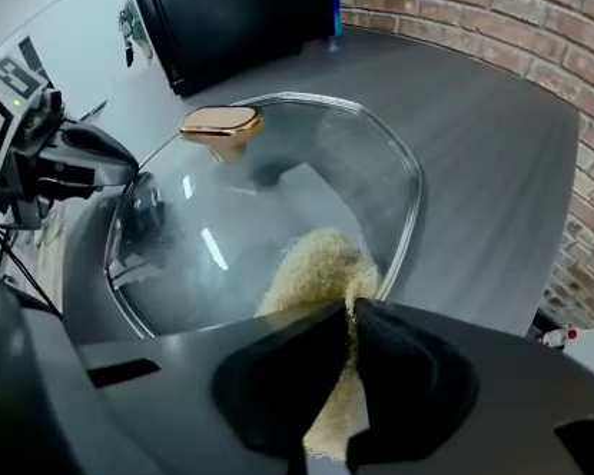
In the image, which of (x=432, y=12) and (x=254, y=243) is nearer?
(x=254, y=243)

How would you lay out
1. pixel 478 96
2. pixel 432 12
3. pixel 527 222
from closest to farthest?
1. pixel 527 222
2. pixel 478 96
3. pixel 432 12

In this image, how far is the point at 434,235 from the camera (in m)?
0.137

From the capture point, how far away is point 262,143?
228 millimetres

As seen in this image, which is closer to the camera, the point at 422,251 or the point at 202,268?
the point at 422,251

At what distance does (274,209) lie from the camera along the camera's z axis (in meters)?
0.182

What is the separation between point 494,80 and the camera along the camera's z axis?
21.7 centimetres

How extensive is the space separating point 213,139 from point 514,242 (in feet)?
0.787

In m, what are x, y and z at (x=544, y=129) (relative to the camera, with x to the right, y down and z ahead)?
(0.334, -0.134, 0.147)

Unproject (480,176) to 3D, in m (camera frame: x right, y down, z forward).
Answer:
(0.167, -0.050, 0.147)

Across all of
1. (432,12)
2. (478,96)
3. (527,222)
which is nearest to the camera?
(527,222)

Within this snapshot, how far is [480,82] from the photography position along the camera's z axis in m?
0.220

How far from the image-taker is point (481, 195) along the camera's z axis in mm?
139

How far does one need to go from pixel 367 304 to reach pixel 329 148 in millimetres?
159

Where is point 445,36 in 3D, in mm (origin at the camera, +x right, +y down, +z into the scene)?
(331, -473, 288)

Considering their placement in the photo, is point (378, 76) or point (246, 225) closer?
point (246, 225)

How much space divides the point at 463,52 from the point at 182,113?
61.5 cm

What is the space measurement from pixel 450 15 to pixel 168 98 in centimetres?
66.5

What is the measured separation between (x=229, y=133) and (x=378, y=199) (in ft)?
0.397

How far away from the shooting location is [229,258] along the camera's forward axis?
0.170 metres

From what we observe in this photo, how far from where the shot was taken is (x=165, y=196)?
221mm

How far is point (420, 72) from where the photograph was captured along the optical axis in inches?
10.21

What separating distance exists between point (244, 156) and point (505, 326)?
0.885 ft
